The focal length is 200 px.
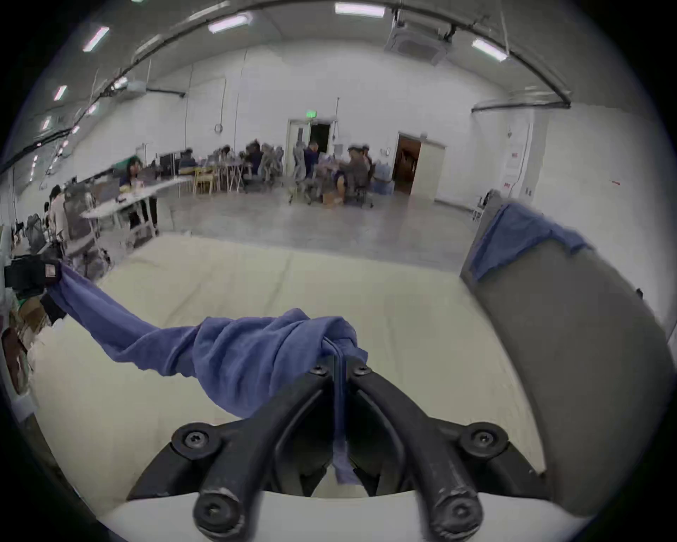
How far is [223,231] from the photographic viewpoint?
232.3cm

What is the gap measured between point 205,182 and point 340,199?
135.57 inches

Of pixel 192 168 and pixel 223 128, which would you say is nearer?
pixel 192 168

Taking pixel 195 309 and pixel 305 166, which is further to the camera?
pixel 305 166

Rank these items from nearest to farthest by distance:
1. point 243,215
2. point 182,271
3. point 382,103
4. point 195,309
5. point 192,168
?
point 195,309 → point 182,271 → point 243,215 → point 192,168 → point 382,103

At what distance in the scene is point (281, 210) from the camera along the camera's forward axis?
3199 mm

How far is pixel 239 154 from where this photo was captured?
4143mm

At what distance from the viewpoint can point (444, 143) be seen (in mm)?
5137

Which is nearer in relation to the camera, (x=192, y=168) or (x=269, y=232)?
(x=269, y=232)

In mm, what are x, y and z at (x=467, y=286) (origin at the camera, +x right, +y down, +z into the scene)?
(687, 82, 929)

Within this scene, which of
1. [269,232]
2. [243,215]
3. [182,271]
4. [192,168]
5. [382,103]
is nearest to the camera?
[182,271]

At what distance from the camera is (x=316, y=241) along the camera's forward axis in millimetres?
2333

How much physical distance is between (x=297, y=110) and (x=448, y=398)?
285.35 inches

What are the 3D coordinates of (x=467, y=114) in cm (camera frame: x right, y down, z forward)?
(433.6, -523.3, 440.6)

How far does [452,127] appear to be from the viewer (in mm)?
4781

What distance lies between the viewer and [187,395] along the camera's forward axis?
346 mm

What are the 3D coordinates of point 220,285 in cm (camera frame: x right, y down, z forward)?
(-47.4, 5.7, 71.7)

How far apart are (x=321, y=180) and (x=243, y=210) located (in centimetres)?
152.8

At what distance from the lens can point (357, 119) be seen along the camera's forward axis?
16.610 ft

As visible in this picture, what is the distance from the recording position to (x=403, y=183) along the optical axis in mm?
6097

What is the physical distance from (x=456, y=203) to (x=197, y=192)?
8.201 meters

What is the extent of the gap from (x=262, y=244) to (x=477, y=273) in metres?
2.047

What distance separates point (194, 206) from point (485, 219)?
4379 millimetres
